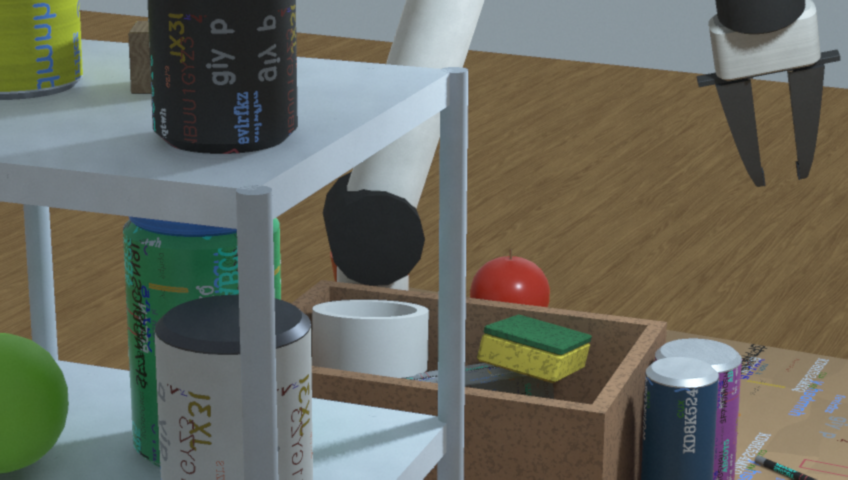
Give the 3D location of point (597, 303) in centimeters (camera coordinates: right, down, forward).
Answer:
(37.4, 13.7, 396.0)

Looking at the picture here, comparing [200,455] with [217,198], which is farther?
[200,455]

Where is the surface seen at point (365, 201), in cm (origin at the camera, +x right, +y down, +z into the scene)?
(-5.0, -3.3, 156.6)

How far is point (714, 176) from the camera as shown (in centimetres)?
494.0

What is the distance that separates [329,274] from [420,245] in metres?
2.565

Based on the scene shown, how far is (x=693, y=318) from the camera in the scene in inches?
152.43

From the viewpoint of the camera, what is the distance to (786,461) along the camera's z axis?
4.957 ft

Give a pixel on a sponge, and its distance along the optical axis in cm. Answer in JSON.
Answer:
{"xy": [534, 348], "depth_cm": 139.0}

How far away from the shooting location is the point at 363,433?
1.018 meters

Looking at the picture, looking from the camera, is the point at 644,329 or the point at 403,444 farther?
the point at 644,329

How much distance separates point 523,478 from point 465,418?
60mm

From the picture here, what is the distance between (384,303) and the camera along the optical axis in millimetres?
1524

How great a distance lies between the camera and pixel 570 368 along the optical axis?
1425 millimetres

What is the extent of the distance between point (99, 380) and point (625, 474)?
1.510ft

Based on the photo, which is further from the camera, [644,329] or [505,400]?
[644,329]

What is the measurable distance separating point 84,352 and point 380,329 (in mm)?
2320

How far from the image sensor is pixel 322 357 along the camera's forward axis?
4.800 ft

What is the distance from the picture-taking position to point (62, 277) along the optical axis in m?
4.111
